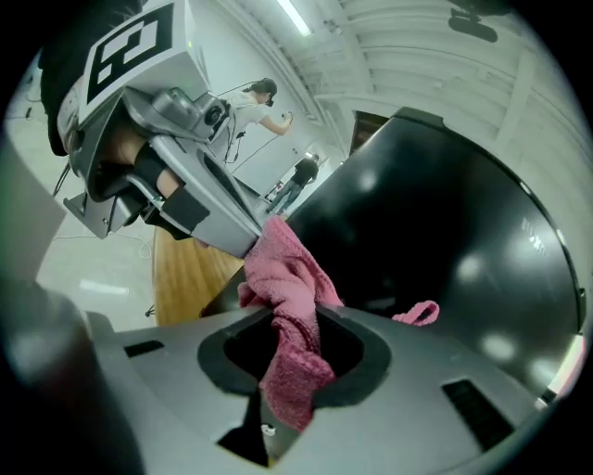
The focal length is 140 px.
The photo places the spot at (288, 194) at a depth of three hundred fifteen centimetres.
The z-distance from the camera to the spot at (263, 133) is two hundred fifty centimetres.
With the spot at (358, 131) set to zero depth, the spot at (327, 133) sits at ninety-two centimetres.
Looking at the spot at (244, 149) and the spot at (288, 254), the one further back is the spot at (244, 149).
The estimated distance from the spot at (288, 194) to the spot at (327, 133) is one hundred seventy-nine centimetres.
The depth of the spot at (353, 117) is one hundred eighty centimetres.
